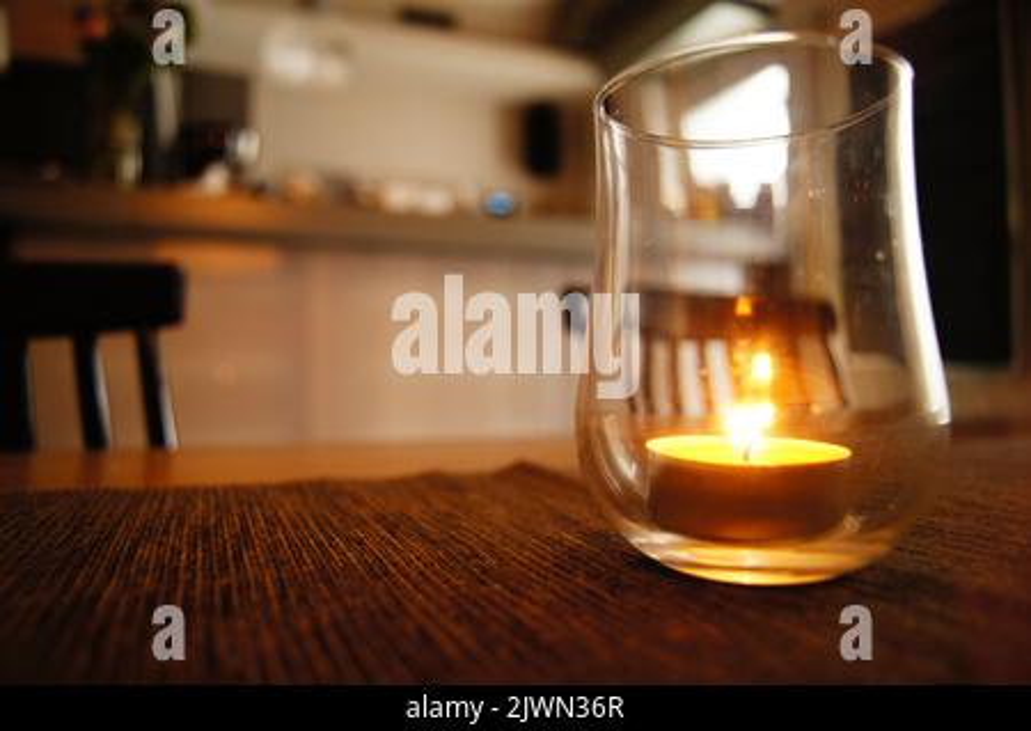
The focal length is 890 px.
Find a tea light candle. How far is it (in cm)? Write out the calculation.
Position in the image: (745, 477)
Edges: (649, 477), (841, 477)
Size in pixels = 841 − 649 = 192 px
Real size ≈ 3.4 cm
Depth = focal length × real size ÷ size in pixels = 890 × 3.4 ÷ 192 = 15.8 cm
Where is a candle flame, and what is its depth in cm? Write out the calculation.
Position in the image: (752, 409)
Edges: (743, 457), (766, 354)
Size in pixels = √((766 − 743)² + (457 − 354)²) = 106 px
Real size ≈ 2.1 cm
Depth = focal length × real size ÷ size in pixels = 890 × 2.1 ÷ 106 = 17.6 cm
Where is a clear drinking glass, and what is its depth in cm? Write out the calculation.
Position in the image: (761, 310)
Edges: (761, 35), (766, 580)
Size in pixels = √((766 − 761)² + (580 − 35)²) = 545 px
Real size ≈ 11.0 cm
Depth = focal length × real size ÷ size in pixels = 890 × 11.0 ÷ 545 = 18.0 cm
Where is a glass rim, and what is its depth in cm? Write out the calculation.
Position in the image: (732, 51)
Edges: (594, 99), (910, 74)
Size in pixels = √((910 − 594)² + (99 − 74)²) = 317 px
Real size ≈ 6.4 cm
Depth = focal length × real size ÷ size in pixels = 890 × 6.4 ÷ 317 = 18.0 cm
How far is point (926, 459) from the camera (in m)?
0.161
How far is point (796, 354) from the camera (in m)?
0.177
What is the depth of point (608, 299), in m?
0.179
